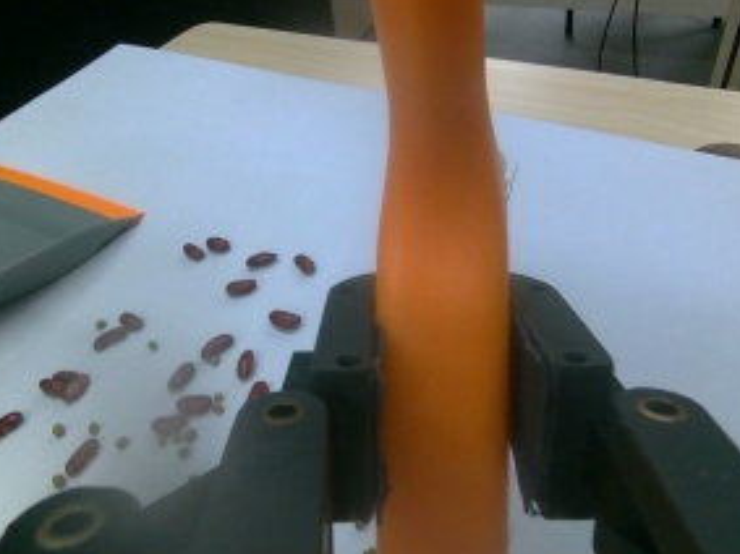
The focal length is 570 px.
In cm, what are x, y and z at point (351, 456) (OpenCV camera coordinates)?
(-0.2, 2.4, 7.7)

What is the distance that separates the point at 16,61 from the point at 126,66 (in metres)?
0.400

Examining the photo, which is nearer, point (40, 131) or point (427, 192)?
point (427, 192)

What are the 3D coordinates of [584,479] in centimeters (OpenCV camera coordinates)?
(2.9, 2.8, 7.6)

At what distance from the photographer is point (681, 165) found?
30.2 cm

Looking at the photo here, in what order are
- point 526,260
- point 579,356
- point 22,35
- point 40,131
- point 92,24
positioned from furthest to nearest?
point 92,24
point 22,35
point 40,131
point 526,260
point 579,356

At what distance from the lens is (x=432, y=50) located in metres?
0.085

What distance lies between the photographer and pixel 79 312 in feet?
1.033

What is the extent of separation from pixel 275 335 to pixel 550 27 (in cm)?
180.6

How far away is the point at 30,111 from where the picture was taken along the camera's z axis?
50.9 centimetres

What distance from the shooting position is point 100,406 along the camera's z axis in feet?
0.878

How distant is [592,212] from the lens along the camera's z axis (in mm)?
291

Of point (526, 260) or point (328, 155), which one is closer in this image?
point (526, 260)

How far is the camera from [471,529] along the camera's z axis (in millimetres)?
83

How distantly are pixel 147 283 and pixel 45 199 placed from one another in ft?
0.421

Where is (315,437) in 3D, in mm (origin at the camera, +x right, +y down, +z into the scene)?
(-6, 18, 65)

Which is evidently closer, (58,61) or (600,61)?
(58,61)

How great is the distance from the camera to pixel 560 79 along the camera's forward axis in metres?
0.419

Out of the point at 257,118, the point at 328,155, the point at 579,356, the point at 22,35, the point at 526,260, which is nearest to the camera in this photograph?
the point at 579,356

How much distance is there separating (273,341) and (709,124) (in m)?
0.302

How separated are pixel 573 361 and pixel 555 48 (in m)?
1.834

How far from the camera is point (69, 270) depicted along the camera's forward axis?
0.340 metres
